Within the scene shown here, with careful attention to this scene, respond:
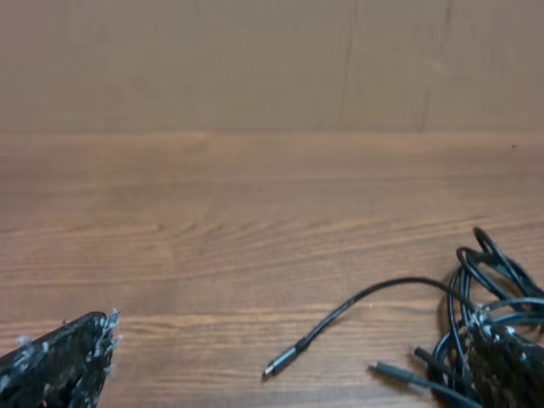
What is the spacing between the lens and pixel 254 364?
265mm

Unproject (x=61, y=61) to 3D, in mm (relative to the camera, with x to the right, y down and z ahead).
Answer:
(-306, -208, 555)

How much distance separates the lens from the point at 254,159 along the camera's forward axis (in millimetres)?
532

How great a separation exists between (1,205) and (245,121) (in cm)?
34.6

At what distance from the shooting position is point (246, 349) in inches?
10.84

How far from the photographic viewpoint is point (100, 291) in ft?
1.067

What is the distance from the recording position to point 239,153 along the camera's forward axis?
21.47 inches

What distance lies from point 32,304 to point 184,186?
20.6 centimetres

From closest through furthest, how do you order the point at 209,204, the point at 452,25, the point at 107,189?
the point at 209,204, the point at 107,189, the point at 452,25

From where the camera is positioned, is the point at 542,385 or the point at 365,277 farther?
the point at 365,277

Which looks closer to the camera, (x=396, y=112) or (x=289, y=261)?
(x=289, y=261)

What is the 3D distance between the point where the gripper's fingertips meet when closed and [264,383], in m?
0.182

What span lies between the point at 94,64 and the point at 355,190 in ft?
1.392

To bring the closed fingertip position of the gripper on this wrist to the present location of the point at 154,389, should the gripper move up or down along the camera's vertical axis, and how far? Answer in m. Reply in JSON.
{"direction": "down", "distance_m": 0.091}

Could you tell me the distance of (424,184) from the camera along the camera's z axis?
1.553 feet

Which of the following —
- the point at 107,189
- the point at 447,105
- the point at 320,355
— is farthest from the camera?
the point at 447,105

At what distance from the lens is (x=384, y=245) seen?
0.371 metres

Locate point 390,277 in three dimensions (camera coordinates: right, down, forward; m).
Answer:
(0.110, 0.068, 0.334)

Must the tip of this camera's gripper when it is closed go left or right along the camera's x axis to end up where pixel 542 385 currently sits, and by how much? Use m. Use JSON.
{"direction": "right", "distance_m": 0.046}

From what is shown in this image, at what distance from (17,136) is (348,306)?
0.576 meters

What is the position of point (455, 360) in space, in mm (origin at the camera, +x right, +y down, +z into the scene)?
(133, 114, 258)

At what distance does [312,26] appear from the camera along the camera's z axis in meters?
0.540

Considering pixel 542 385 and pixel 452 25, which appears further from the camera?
pixel 452 25

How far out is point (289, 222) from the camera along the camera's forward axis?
406 millimetres

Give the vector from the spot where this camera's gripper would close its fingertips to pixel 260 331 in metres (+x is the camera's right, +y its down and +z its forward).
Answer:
(-0.014, 0.066, 0.193)

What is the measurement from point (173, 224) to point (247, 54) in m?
0.299

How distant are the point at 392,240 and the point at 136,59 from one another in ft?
1.472
